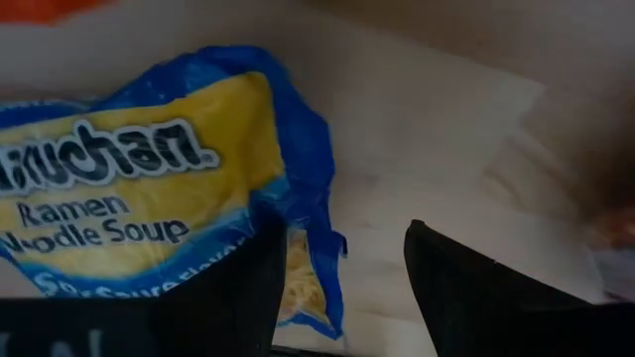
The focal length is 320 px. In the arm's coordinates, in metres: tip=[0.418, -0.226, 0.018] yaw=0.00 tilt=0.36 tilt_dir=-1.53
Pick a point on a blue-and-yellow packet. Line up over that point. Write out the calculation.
Blue-and-yellow packet: at (297, 214)
Going straight down, the gripper lands at: (343, 188)
Offset right in the image ≈ -0.017 m
Offset up in the image ≈ 0.012 m (measured parallel to the ground, though from here the point appears below the landing spot)
Image right, in the arm's axes = (cos(yaw), sin(yaw)) = (cos(0.00), sin(0.00)) = (1.000, 0.000)
Image up, in the arm's axes = (-sin(yaw), cos(yaw)) = (0.000, 1.000)
Move = offset right × image right + offset up × image up = -0.017 × (1.000, 0.000) + 0.012 × (0.000, 1.000) = (-0.017, 0.012) m
New position = tip + move = (0.418, -0.226) + (-0.017, 0.012) = (0.401, -0.214) m
Length of the move = √((-0.017)² + 0.012²) = 0.021 m
Lined up before moving (within 0.02 m)? 0.021 ≥ 0.02, so no
